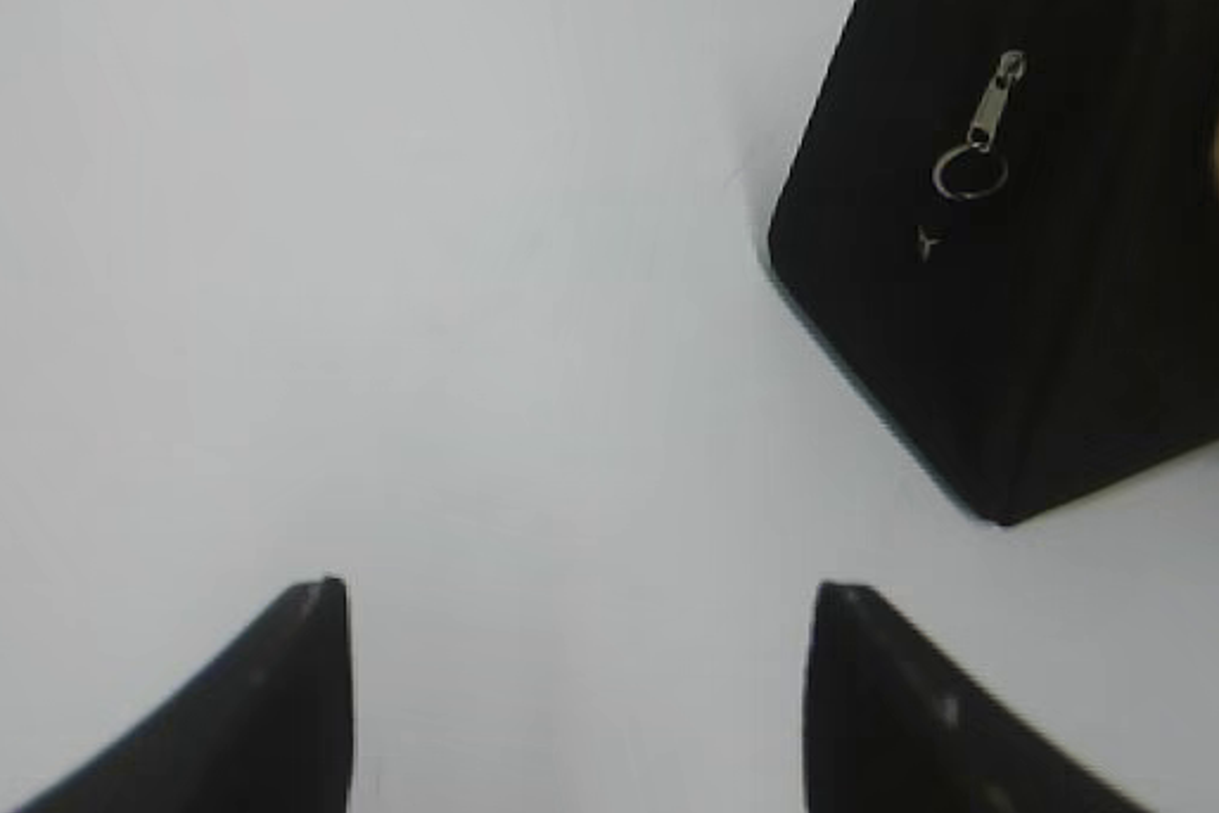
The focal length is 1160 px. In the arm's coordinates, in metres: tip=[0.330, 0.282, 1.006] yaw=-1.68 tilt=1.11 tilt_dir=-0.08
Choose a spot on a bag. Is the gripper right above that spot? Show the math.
Bag: pixel (1099, 280)
Where the gripper would land: below the picture
Offset right in the picture ≈ 0.153 m
Offset up in the picture ≈ 0.198 m
Picture right, in the arm's axes = (cos(yaw), sin(yaw)) = (cos(-1.68), sin(-1.68)) = (-0.109, -0.994)
Picture up, in the arm's axes = (-sin(yaw), cos(yaw)) = (0.994, -0.109)
Move = offset right · picture right + offset up · picture up = 0.153 · (-0.109, -0.994) + 0.198 · (0.994, -0.109) = (0.180, -0.174) m
Target = tip + move = (0.330, 0.282) + (0.180, -0.174) = (0.510, 0.108) m
Length of the move = √(0.180² + (-0.174)²) = 0.250 m
Lined up (within 0.02 m)? 0.250 ≥ 0.02, so no
